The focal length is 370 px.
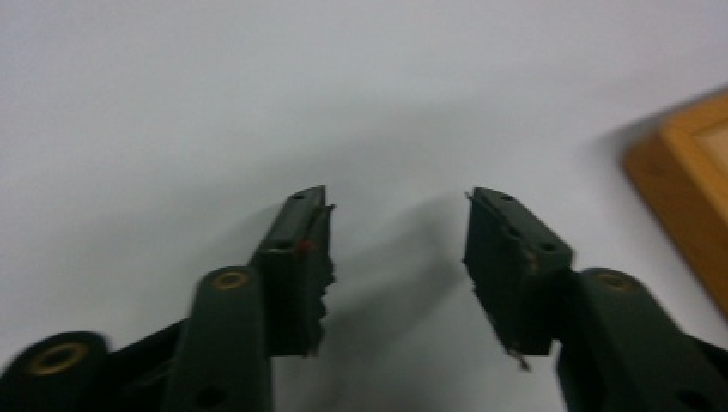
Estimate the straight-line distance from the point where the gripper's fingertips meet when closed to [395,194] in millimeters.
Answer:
10

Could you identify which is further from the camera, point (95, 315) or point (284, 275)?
point (95, 315)

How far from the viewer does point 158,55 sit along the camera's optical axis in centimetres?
13.8

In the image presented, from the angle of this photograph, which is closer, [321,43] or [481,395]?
[481,395]

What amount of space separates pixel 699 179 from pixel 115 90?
18.8 cm

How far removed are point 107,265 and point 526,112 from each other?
14.6 centimetres

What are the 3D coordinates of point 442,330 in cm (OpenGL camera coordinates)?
(2.2, -3.5, -10.6)

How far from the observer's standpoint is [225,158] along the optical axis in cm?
12.4

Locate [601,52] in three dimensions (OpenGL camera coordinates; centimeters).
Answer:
(9.2, 5.9, -14.2)

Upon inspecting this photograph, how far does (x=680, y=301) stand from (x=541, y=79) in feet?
0.279

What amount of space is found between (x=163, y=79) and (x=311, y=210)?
3.59 inches

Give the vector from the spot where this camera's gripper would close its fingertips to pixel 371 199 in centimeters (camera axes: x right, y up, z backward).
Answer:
(-0.7, 0.4, -0.8)

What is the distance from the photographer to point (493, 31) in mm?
145

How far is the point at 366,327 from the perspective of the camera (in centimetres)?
10.7

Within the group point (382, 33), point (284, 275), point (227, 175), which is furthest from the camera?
point (382, 33)

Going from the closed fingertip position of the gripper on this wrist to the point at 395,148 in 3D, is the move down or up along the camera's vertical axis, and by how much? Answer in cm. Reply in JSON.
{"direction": "up", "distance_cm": 2.1}

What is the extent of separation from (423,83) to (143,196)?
0.337 ft

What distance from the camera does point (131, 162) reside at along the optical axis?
12.3 centimetres

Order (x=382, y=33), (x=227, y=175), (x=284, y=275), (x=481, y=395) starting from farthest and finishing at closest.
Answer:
(x=382, y=33) → (x=227, y=175) → (x=481, y=395) → (x=284, y=275)

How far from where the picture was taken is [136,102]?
0.131 metres

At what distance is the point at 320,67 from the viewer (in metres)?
0.138

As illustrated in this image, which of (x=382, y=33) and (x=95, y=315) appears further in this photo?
(x=382, y=33)

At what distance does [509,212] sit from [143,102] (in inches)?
4.98

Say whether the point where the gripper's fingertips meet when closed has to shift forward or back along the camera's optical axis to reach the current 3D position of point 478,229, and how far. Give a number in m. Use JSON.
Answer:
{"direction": "back", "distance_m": 0.023}

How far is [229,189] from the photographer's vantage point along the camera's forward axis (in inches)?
4.74

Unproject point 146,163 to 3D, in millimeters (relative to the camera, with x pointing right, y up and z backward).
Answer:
(-72, 14, -123)

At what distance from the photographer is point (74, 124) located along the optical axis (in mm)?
127
